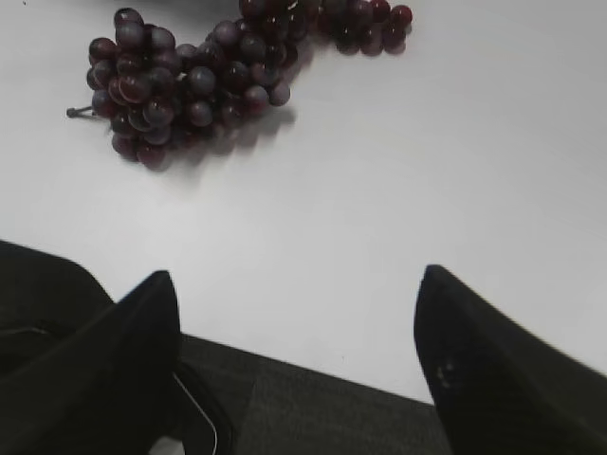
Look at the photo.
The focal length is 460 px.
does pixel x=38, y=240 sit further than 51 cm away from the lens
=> No.
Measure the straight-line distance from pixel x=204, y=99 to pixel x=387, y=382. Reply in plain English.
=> The distance from pixel x=204, y=99 to pixel x=387, y=382 is 22.3 cm.
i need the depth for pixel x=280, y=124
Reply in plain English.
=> The depth of pixel x=280, y=124 is 35.4 cm.
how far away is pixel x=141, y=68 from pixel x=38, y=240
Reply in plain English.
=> A string stretched from pixel x=38, y=240 to pixel x=141, y=68 would measure 13.6 cm.
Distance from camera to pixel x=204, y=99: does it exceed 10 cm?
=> Yes.
